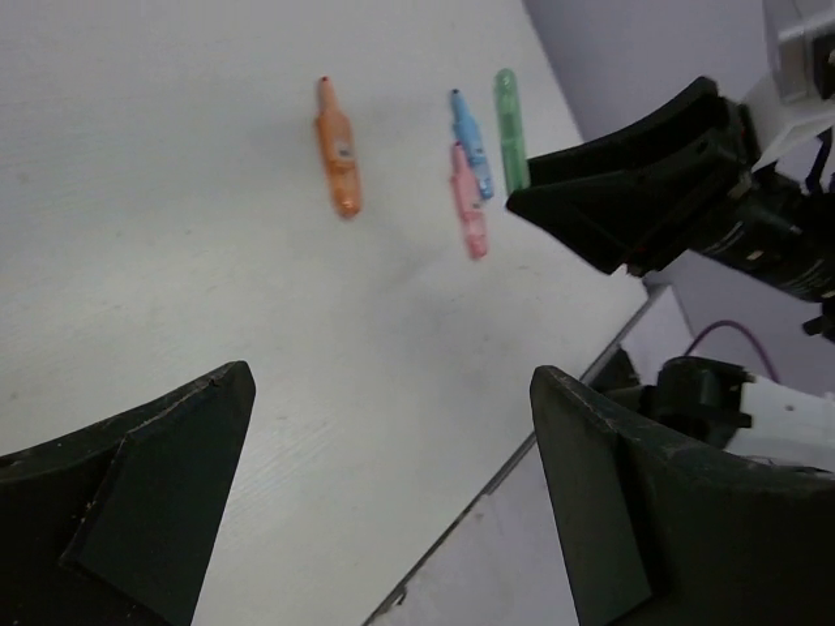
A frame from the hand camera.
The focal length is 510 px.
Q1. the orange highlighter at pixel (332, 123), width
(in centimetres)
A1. 2.6

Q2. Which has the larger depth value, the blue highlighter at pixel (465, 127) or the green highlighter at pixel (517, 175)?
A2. blue highlighter

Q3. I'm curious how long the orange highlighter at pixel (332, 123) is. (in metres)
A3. 0.117

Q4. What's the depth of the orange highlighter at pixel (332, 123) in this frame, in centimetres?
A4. 40.4

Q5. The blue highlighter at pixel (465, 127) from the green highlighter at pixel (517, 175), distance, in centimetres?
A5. 22.0

